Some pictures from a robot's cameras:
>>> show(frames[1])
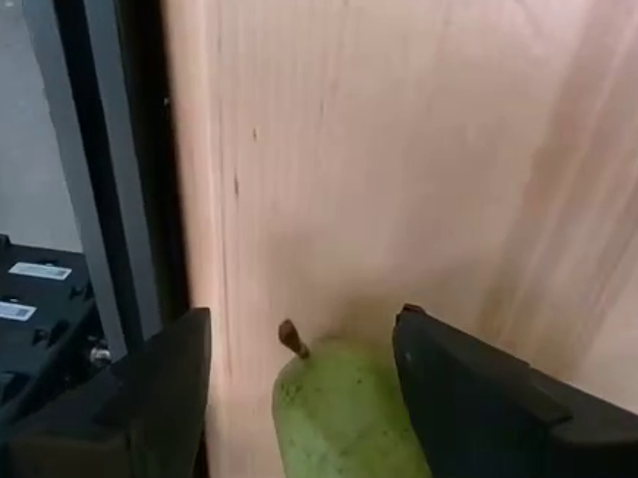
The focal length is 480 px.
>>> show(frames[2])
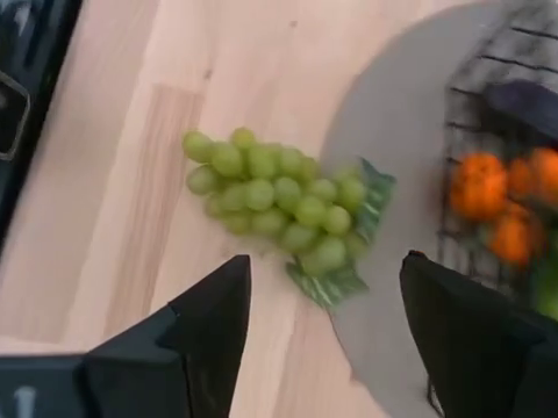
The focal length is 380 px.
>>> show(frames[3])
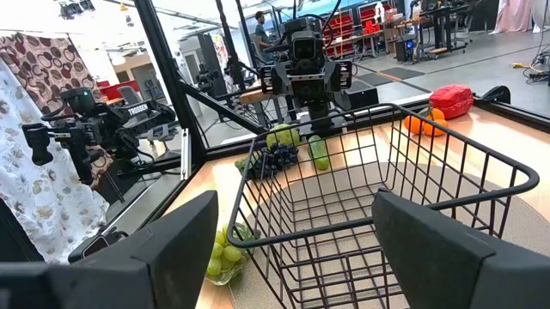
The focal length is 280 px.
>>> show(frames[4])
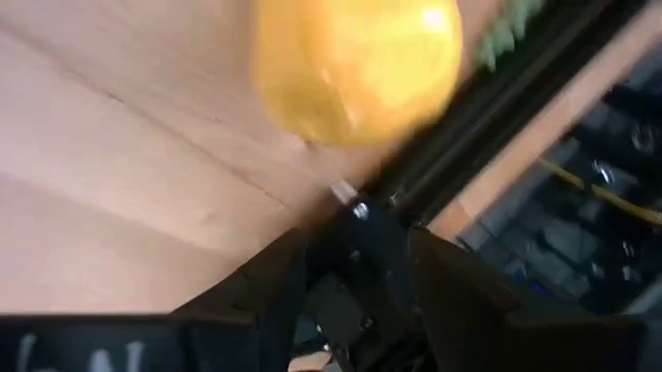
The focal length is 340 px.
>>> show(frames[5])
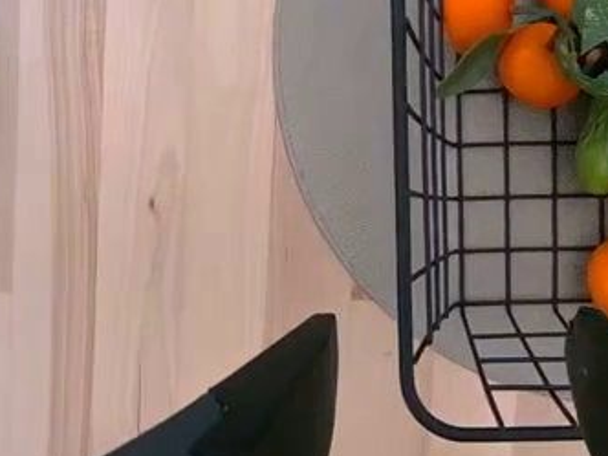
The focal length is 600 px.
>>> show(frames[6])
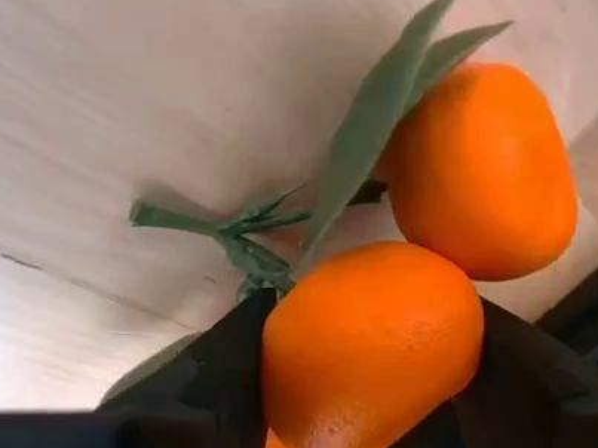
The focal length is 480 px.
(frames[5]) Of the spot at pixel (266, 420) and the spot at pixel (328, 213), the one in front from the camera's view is the spot at pixel (266, 420).
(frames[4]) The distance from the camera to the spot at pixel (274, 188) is 193 mm.
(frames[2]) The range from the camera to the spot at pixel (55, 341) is 239 mm.
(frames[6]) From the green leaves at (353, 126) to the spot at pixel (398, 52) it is 16 mm.
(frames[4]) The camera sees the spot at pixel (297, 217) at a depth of 214 mm.
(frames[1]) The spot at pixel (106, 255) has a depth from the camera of 105 mm.
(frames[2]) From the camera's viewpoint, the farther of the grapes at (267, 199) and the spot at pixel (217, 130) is the spot at pixel (217, 130).
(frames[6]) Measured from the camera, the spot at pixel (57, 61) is 87 mm away.
